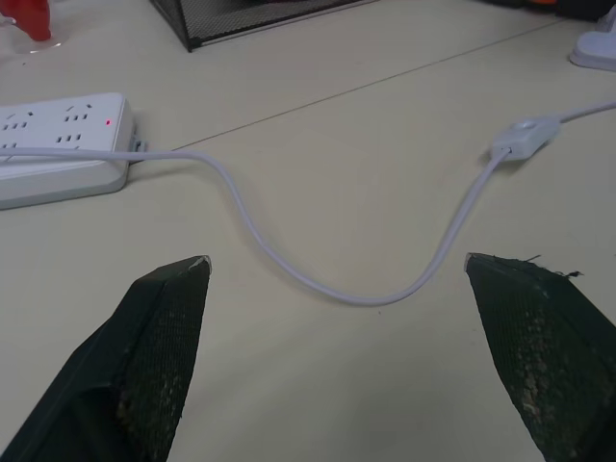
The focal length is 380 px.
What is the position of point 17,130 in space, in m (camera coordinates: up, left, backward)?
(0.074, 0.206, -0.268)

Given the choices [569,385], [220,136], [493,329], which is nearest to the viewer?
[569,385]

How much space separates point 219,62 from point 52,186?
0.213m

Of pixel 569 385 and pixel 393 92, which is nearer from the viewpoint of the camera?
pixel 569 385

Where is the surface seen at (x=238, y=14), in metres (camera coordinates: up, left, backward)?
(0.264, 0.083, -0.454)

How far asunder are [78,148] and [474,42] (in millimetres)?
371

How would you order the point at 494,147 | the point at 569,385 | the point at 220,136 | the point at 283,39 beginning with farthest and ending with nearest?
the point at 283,39 > the point at 220,136 > the point at 494,147 > the point at 569,385

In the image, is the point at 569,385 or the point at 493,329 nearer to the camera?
the point at 569,385

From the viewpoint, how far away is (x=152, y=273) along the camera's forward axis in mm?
82

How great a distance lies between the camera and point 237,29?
1.382 feet

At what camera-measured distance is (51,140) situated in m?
0.260

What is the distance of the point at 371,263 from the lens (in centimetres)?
20.8

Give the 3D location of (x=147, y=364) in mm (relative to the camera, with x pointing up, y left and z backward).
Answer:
(-22, 27, -64)

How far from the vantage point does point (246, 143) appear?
11.40 inches

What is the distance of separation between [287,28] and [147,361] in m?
0.445

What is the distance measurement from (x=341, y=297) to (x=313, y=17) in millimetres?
381

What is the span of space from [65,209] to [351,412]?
231 millimetres

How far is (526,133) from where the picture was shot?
0.237 m

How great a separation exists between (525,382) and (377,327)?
10.3cm

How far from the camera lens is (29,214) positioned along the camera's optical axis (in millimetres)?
255

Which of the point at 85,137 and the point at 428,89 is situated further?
the point at 428,89

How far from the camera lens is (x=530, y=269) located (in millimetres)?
80

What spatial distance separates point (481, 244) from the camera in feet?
0.696
